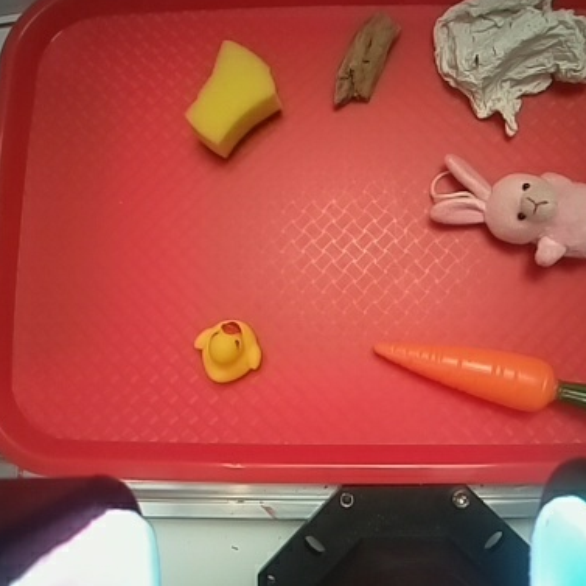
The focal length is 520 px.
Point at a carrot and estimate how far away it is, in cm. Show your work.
Position in the image: (487, 376)
Edge pixels: (492, 402), (500, 352)
Apparent size = √((500 - 492)² + (402 - 352)²) = 51 px
Real size ≈ 2.7 cm
Distance from the camera = focal length × real size / apparent size = 520 × 2.7 / 51 = 27.5 cm
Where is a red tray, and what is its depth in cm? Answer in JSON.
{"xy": [123, 333], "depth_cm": 30.2}
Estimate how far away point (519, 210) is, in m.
0.270
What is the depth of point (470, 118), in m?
0.304
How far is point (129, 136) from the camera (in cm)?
31.2
